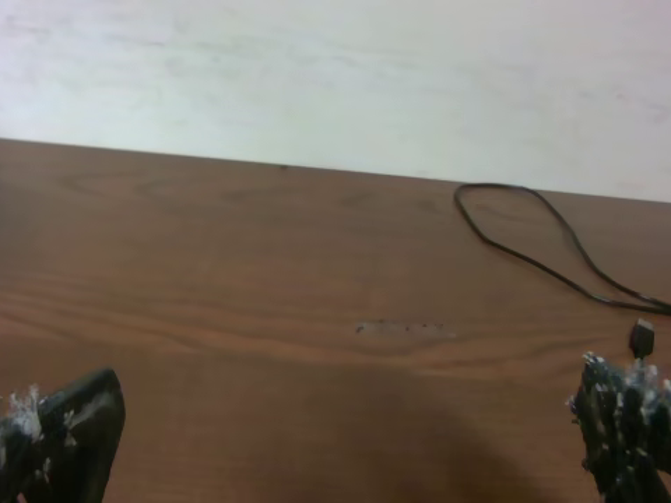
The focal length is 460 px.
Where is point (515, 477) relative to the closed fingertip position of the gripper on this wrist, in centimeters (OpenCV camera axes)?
(10.3, 9.6, 16.6)

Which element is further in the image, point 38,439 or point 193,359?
point 193,359

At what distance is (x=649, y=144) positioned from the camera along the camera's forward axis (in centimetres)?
57.2

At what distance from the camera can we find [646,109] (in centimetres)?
55.1

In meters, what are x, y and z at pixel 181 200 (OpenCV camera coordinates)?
(-0.173, -0.057, 0.509)

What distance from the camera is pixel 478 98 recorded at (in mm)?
555

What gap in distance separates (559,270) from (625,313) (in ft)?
0.234

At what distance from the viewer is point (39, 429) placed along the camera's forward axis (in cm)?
7.5

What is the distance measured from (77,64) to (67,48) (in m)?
0.020

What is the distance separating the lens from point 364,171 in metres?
0.612

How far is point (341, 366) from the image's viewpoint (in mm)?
321

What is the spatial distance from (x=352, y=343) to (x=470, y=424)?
3.92 inches

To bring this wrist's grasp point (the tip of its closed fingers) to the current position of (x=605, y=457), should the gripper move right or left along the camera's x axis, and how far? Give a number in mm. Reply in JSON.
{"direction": "right", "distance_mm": 48}

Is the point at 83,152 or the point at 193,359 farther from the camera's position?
the point at 83,152

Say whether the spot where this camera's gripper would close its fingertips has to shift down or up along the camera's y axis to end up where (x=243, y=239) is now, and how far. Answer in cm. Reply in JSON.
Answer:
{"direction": "up", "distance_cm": 4.6}

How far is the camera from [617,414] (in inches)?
3.06

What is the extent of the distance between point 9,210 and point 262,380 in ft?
1.143

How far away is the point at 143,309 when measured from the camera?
13.95 inches

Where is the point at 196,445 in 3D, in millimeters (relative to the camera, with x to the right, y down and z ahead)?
(-80, 112, 263)

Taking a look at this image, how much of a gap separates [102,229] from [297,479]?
32.1 centimetres

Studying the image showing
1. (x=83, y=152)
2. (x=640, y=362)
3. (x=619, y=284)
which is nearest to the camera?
(x=640, y=362)

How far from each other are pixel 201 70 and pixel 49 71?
0.193 m

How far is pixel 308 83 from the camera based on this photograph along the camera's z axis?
21.90 inches

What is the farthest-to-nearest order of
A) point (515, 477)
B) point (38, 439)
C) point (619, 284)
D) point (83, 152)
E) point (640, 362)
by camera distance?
point (83, 152), point (619, 284), point (640, 362), point (515, 477), point (38, 439)

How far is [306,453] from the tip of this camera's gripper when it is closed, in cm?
18.9

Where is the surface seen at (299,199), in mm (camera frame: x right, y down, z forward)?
(-41, -61, 531)

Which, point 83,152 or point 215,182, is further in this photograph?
point 83,152
